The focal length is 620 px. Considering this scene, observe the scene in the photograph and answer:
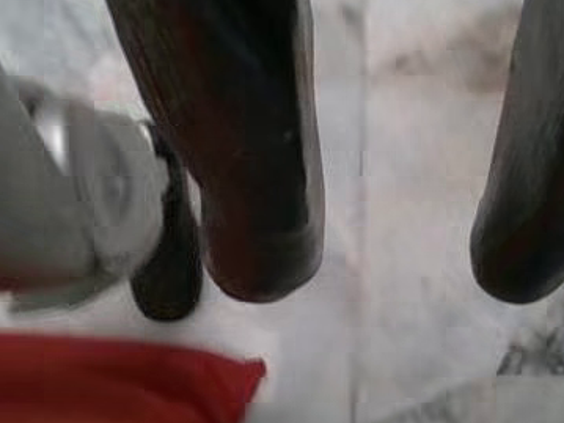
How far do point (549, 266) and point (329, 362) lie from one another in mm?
549

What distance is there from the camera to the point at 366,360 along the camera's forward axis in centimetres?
61.5

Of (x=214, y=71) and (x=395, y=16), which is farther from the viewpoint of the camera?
(x=395, y=16)

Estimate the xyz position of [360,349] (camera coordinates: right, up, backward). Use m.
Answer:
(0.080, -0.140, -0.616)

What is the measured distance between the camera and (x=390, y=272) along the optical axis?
62.7cm

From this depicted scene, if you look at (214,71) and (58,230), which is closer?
(214,71)

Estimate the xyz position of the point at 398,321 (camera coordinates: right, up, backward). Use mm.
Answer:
(119, -113, -621)

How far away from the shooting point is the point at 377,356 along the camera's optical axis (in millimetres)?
615

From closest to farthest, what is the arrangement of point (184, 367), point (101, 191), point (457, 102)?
point (101, 191)
point (184, 367)
point (457, 102)

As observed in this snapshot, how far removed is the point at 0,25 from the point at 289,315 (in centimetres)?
40.2

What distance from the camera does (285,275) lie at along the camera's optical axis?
0.307 feet

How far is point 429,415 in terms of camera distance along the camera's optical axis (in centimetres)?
60.7

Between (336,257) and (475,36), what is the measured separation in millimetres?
276

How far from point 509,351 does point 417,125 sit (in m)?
0.256

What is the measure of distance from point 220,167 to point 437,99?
61.8cm

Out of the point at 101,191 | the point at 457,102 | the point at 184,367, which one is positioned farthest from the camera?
the point at 457,102

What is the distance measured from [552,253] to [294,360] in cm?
55.2

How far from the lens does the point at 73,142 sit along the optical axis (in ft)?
0.915

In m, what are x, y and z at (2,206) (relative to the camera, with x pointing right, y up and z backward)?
(-0.092, 0.001, -0.217)

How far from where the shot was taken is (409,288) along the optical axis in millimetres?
625

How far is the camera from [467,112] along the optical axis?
651mm

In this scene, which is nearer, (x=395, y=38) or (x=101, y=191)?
(x=101, y=191)

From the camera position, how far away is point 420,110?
65.0 centimetres
